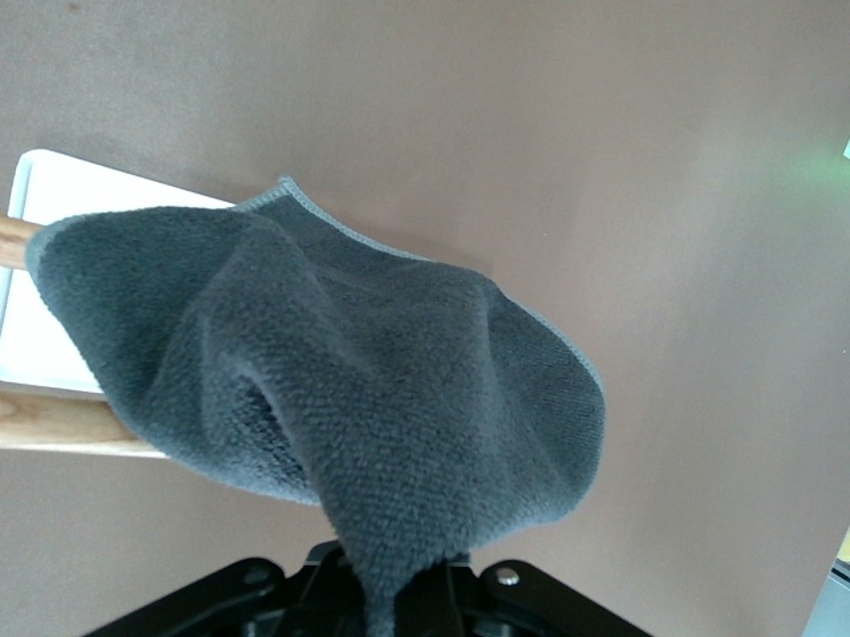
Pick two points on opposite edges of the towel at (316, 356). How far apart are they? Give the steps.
Actual size ≈ 13.9 cm
Edge pixels: (144, 208), (517, 530)
Size in the image = √((517 − 144)² + (530 − 208)²) = 493 px
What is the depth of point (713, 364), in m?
0.421
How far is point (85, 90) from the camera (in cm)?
22.2
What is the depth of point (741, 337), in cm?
42.8
